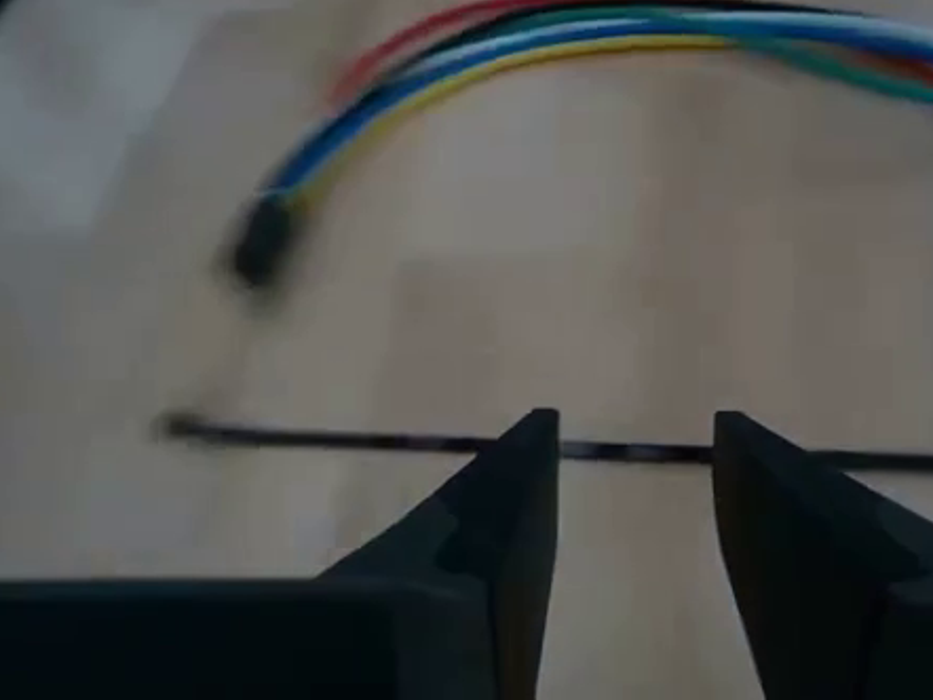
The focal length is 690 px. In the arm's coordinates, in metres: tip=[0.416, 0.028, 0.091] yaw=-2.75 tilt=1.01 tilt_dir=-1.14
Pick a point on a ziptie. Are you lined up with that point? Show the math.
Ziptie: at (311, 441)
Where the gripper would land if lowered straight down: (635, 597)
Error right in the picture ≈ -0.097 m
Error up in the picture ≈ 0.048 m
Picture right, in the arm's axes = (cos(yaw), sin(yaw)) = (cos(-2.75), sin(-2.75)) = (-0.924, -0.382)
Picture up, in the arm's axes = (-sin(yaw), cos(yaw)) = (0.382, -0.924)
Move = error right × picture right + error up × picture up = -0.097 × (-0.924, -0.382) + 0.048 × (0.382, -0.924) = (0.108, -0.007) m
Target = tip + move = (0.416, 0.028) + (0.108, -0.007) = (0.524, 0.021) m
Distance to move = √(0.108² + (-0.007)²) = 0.108 m
Lined up (within 0.02 m)? 0.108 ≥ 0.02, so no
